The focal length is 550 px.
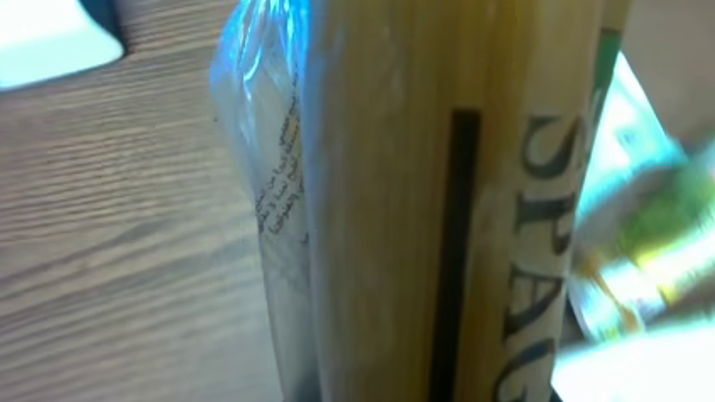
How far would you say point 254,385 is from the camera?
0.33 meters

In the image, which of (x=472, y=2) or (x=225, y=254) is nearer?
(x=472, y=2)

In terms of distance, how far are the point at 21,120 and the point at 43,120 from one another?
1.3 cm

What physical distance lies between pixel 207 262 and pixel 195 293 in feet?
0.06

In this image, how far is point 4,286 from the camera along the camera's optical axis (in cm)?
34.1

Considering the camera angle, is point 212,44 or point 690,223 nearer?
point 690,223

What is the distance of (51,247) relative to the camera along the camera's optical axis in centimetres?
33.8

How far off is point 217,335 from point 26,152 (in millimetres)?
154

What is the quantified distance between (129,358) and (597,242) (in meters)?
0.27

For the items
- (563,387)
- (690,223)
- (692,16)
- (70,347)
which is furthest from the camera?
(70,347)

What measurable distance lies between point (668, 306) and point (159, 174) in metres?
0.30

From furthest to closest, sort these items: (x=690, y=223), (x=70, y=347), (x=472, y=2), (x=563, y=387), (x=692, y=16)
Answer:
1. (x=70, y=347)
2. (x=692, y=16)
3. (x=563, y=387)
4. (x=690, y=223)
5. (x=472, y=2)

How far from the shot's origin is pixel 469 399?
6.3cm

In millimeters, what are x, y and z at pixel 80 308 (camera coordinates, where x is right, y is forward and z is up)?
(-157, 337, -61)

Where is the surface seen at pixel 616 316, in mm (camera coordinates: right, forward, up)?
(129, 264, -58)

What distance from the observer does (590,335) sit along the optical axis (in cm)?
27.5

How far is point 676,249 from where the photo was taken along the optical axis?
252 mm

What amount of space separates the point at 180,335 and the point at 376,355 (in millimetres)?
290

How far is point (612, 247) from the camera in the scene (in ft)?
0.89

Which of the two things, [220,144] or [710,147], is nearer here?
[710,147]

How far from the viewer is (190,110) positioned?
330mm

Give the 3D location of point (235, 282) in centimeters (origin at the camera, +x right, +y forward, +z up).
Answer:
(-6.8, 32.8, -4.6)

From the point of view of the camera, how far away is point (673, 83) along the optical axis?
30.1 cm
